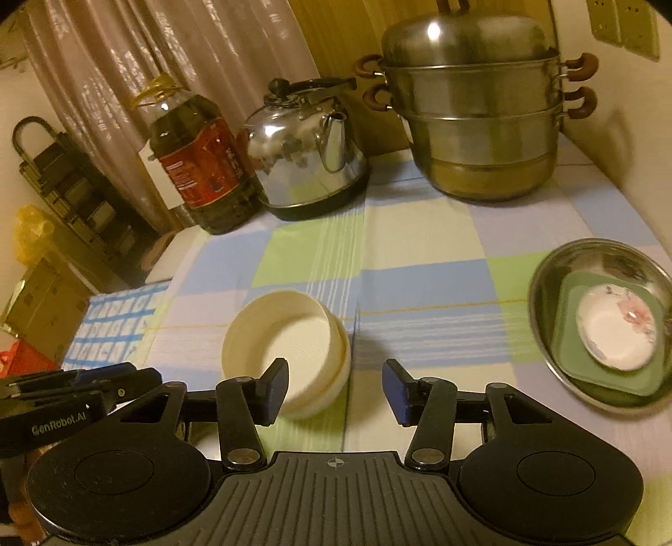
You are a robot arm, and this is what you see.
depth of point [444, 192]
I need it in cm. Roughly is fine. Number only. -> 48
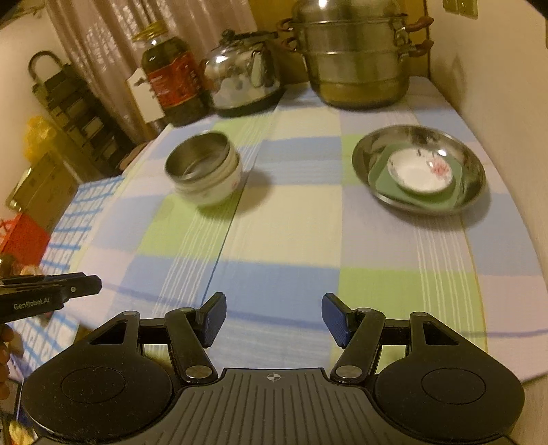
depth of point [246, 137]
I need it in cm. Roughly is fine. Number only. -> 56
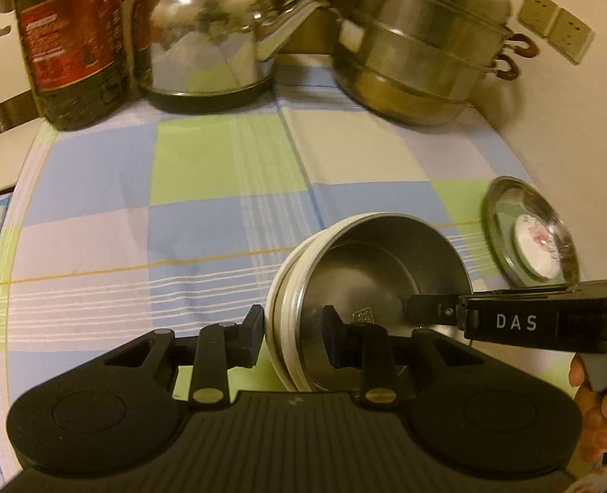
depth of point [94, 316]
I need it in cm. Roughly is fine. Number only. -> 21
